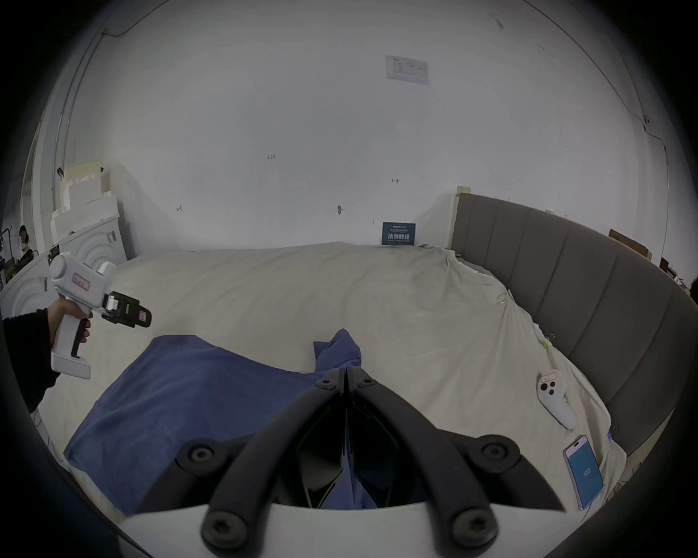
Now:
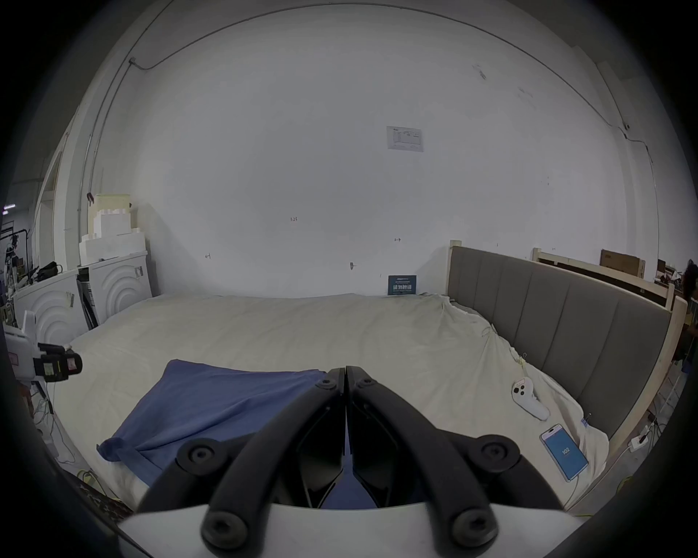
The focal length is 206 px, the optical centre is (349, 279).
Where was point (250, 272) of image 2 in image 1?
[224, 221]
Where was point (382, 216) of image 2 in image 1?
[378, 152]
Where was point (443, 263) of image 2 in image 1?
[447, 213]
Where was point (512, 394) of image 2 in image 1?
[537, 391]
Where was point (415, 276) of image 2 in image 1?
[414, 225]
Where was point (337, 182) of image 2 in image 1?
[324, 113]
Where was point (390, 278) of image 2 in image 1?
[385, 225]
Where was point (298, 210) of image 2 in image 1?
[277, 146]
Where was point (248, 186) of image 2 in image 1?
[220, 125]
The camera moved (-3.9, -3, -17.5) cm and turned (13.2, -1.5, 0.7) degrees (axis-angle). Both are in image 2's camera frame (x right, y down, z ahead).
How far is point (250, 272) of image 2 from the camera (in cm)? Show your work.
Same point in image 1: (224, 221)
Lens distortion: too large to triangulate
Depth by eye ≈ 123.2 cm
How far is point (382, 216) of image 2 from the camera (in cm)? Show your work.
Same point in image 1: (378, 152)
Lens distortion: too large to triangulate
Depth by eye ≈ 116.0 cm
